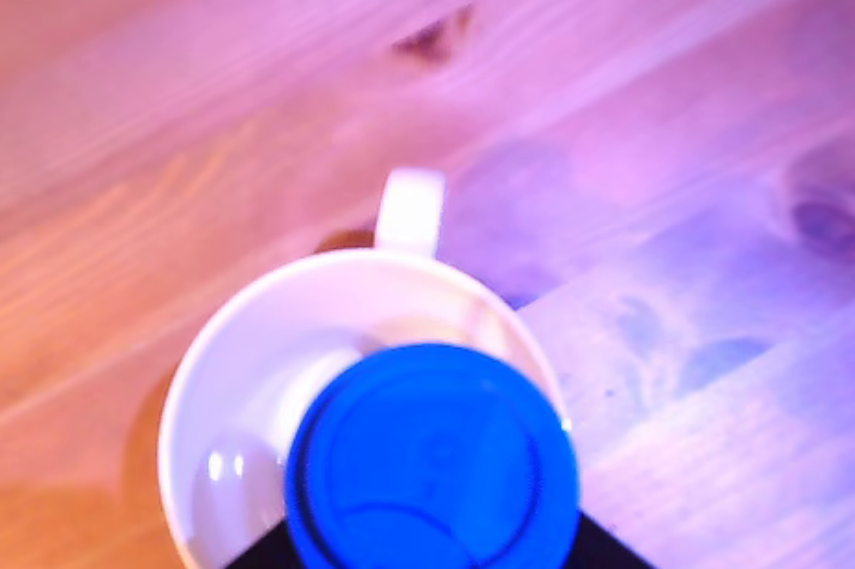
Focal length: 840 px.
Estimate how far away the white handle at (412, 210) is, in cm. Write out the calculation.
Physical span ≈ 1.4 cm
Opposite edges: (381, 205), (439, 216)
Span in pixels = sqrt((439 - 381)^2 + (216 - 205)^2) = 59 px
Depth = focal length * physical span / span in pixels = 840 * 1.4 / 59 = 19.9 cm
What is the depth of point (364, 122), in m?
0.26
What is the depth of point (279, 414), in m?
0.23
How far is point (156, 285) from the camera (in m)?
0.25
